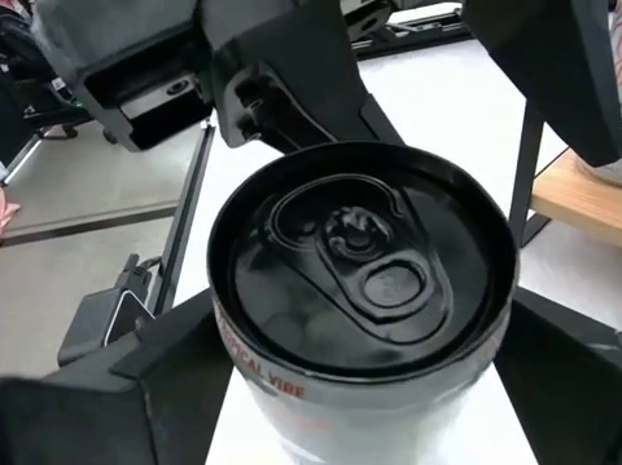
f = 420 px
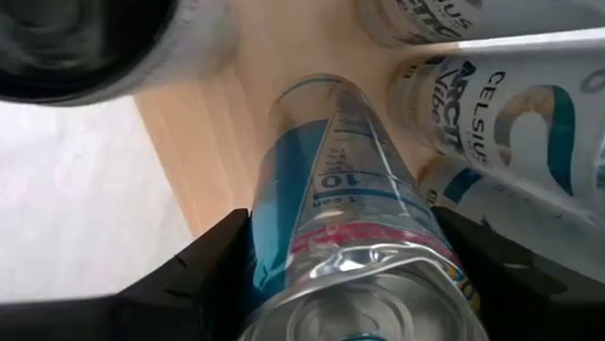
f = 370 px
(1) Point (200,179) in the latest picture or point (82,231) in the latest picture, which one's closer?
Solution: Point (200,179) in the latest picture.
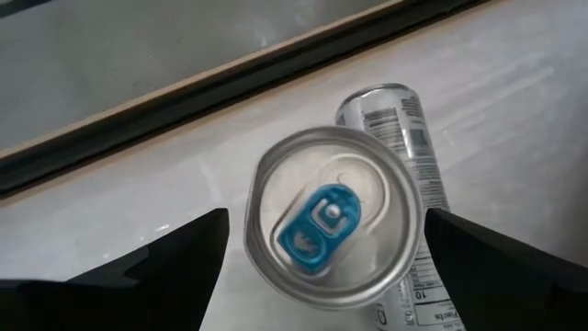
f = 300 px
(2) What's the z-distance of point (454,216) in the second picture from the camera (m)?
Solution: 0.099 m.
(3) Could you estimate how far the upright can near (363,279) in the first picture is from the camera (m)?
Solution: 0.075 m.
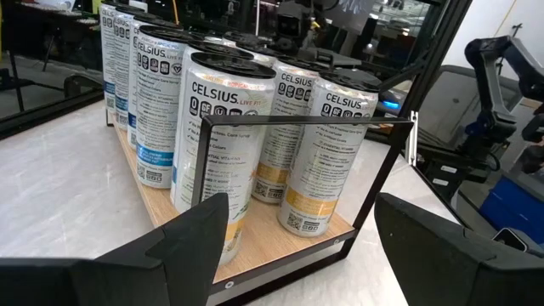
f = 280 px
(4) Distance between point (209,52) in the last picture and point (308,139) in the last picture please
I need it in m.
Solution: 0.107 m.
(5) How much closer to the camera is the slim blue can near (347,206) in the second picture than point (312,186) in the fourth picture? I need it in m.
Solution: 0.171 m.
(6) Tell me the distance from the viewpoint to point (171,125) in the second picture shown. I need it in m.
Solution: 0.218 m.
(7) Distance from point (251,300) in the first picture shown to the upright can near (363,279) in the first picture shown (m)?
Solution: 0.021 m.
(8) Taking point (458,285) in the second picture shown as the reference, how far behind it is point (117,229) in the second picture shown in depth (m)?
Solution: 0.200 m.
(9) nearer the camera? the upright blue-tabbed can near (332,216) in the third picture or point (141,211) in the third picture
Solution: The upright blue-tabbed can near (332,216) in the third picture.
